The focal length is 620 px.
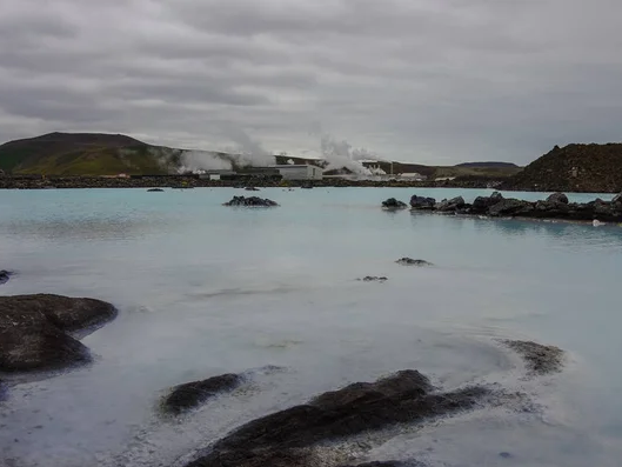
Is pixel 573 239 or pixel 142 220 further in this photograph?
pixel 142 220

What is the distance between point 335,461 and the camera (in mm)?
5318

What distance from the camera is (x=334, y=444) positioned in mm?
5650

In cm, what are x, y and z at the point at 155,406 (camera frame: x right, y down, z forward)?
(-171, 190, 687)

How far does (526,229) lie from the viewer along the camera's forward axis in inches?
1267

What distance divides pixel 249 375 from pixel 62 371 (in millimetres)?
2362

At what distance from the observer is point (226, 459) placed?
525 cm

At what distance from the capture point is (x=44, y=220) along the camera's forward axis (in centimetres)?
3732

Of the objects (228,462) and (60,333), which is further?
(60,333)

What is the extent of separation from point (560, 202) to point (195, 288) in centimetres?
3127

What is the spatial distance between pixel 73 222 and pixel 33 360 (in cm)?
2918

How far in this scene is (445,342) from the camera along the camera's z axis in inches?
382

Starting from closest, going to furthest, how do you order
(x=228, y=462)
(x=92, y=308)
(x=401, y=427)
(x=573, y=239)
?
1. (x=228, y=462)
2. (x=401, y=427)
3. (x=92, y=308)
4. (x=573, y=239)

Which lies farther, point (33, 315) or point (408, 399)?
point (33, 315)

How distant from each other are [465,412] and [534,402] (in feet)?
3.04

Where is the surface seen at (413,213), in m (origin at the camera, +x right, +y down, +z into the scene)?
(7.58, -1.48, 46.00)

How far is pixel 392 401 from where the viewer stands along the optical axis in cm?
654

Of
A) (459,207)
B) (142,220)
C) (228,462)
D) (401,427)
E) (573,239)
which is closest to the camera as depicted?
(228,462)

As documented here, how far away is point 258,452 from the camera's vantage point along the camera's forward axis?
539 centimetres

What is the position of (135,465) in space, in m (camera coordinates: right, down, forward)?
(-1.53, 2.03, 5.47)

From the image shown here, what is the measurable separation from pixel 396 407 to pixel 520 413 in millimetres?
1385

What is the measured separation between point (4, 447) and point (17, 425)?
54 centimetres

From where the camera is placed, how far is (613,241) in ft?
86.5
